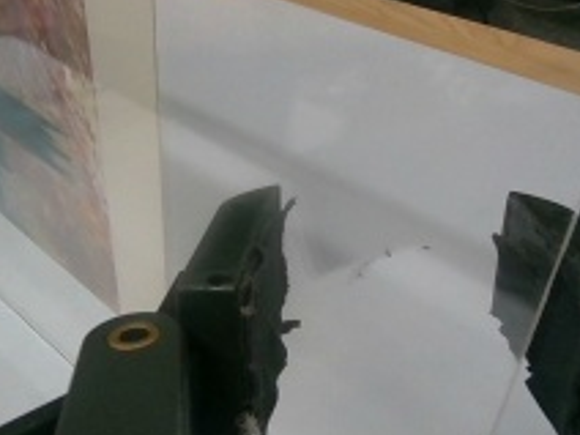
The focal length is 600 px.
[request] What's the depth of the panel located at (373,88) in this frame? I need it in metres. Format: JSON
[reply] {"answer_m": 0.076}
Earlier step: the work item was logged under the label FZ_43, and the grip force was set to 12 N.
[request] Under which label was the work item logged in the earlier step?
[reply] The work item was logged under the label FZ_43.
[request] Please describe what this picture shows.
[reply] The picture shows dark gripper jaws with ragged edges in front of a pale surface, with a clear sheet, a strip of light wood and part of a multicoloured picture also in view.
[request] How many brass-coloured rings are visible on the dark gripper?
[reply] One ring
[request] Farther one, the point at (173,337) or the point at (50,343)? Format: JSON
[reply] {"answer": "point at (50,343)"}
[request] I want the one farther from the camera, the point at (140,162) or the point at (365,160). Format: JSON
[reply] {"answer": "point at (140,162)"}
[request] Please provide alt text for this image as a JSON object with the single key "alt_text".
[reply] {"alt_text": "Close view of a dark gripper with ragged-edged jaws over a pale surface, beside a colourful picture with a cream border"}
[request] How much distance lies between the point at (50,343) and the panel located at (373,88), point to point? I need it in metres. Format: JSON
[reply] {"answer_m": 0.208}
